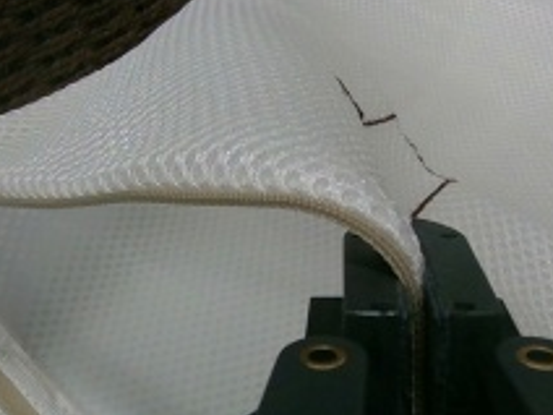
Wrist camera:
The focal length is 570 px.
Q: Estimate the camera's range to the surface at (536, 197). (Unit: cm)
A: 21.1 cm.
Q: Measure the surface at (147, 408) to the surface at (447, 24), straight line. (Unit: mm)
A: 235 mm.
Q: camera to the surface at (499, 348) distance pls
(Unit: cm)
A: 6.7 cm.
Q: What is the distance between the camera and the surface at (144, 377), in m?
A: 0.183 m.
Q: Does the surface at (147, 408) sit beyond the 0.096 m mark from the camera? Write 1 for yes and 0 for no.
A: 1
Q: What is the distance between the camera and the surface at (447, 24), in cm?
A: 29.3 cm.
